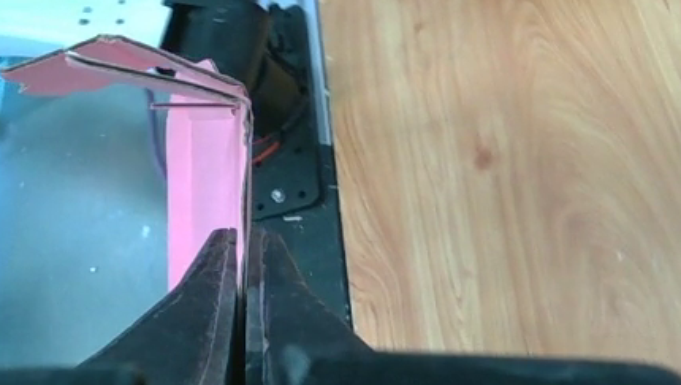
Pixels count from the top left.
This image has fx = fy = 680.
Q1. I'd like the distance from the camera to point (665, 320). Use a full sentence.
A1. The estimated depth of point (665, 320) from the camera is 41.7 cm.

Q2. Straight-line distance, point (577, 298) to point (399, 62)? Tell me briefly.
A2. Point (577, 298) and point (399, 62) sit about 22.8 cm from each other.

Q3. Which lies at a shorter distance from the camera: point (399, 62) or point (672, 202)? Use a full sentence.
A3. In this photo, of point (399, 62) and point (672, 202), the one closer to the camera is point (672, 202).

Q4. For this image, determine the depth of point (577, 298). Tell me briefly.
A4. Point (577, 298) sits 44.2 cm from the camera.

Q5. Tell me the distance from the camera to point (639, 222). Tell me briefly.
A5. Point (639, 222) has a depth from the camera of 44.0 cm.

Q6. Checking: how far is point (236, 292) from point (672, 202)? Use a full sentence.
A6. The actual distance between point (236, 292) and point (672, 202) is close to 39.3 cm.

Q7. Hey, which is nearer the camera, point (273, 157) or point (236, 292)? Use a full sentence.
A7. Measured from the camera, the closer of point (273, 157) and point (236, 292) is point (236, 292).

